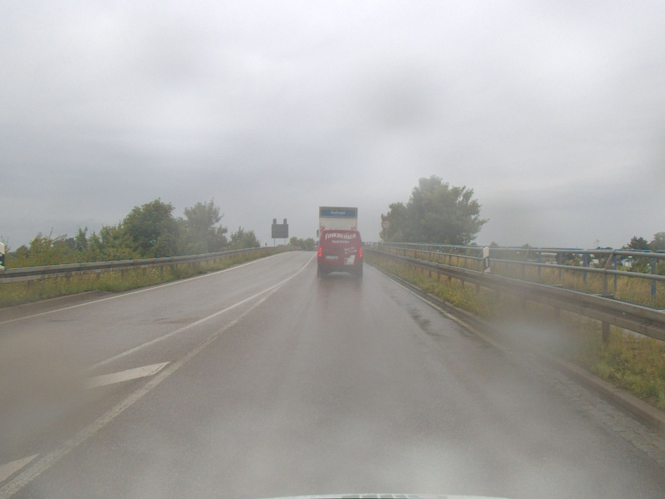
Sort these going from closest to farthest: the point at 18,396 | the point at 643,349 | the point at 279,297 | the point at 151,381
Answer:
the point at 18,396 → the point at 151,381 → the point at 643,349 → the point at 279,297

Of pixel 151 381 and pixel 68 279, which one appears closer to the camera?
pixel 151 381

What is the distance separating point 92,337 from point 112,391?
14.4 feet

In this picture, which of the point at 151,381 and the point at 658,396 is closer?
the point at 658,396

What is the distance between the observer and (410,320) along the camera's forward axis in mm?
13163

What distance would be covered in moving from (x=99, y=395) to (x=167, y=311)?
802 centimetres

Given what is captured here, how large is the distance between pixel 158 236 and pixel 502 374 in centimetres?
3671

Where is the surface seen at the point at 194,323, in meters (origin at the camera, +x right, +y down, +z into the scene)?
(-2.55, 1.31, 12.54)

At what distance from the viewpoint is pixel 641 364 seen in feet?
24.5

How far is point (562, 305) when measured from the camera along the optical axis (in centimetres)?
1015

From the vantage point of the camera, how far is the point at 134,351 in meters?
9.52

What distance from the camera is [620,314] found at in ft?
26.5

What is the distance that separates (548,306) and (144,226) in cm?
3343

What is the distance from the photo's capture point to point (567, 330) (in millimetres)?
9685

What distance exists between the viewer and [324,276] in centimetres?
2611

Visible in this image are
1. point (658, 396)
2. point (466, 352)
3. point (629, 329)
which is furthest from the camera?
point (466, 352)

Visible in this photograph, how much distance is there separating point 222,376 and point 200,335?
11.5ft

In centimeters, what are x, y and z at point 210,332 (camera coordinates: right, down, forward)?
(-202, 132, 1122)

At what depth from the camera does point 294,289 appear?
20878mm

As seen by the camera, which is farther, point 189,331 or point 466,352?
point 189,331

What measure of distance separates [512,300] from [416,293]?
538 cm

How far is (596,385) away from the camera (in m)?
7.06

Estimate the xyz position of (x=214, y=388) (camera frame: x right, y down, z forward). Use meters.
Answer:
(-1.23, 1.38, 7.07)
